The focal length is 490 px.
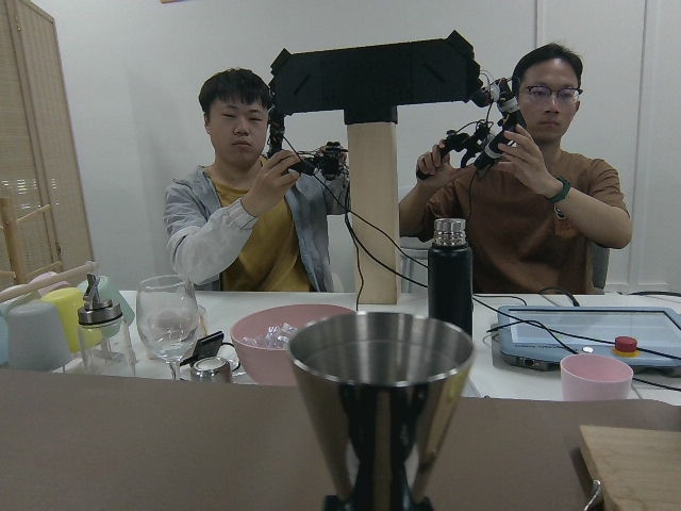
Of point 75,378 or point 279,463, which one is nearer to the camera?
point 279,463

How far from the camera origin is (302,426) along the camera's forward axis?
44.4 centimetres

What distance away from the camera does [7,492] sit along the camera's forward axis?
0.37m

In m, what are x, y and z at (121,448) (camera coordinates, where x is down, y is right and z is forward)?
(0.164, -0.188, 0.424)

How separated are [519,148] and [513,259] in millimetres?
462

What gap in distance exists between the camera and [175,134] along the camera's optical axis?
2.46 meters

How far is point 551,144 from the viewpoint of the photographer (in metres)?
1.37

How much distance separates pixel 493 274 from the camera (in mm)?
1444

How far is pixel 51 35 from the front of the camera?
1.96m

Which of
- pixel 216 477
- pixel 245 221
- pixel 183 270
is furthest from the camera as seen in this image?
pixel 183 270

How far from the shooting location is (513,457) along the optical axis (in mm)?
383

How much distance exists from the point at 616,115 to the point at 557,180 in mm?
1280

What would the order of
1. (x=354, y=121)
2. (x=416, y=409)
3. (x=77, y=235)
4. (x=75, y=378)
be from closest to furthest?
(x=416, y=409), (x=75, y=378), (x=354, y=121), (x=77, y=235)

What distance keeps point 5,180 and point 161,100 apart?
982 millimetres

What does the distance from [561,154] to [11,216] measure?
136.1 centimetres

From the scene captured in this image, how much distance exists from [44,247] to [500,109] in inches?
62.82

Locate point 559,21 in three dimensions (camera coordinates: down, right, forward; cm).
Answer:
(-97.3, 89.7, 203.0)

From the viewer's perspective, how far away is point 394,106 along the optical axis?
3.404 ft

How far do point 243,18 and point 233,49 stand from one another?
14.2cm

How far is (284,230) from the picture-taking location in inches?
53.47

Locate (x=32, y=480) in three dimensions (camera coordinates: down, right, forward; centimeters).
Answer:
(17.5, -24.3, 38.7)

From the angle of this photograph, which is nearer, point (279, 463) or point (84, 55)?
point (279, 463)

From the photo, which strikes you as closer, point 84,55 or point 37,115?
point 37,115
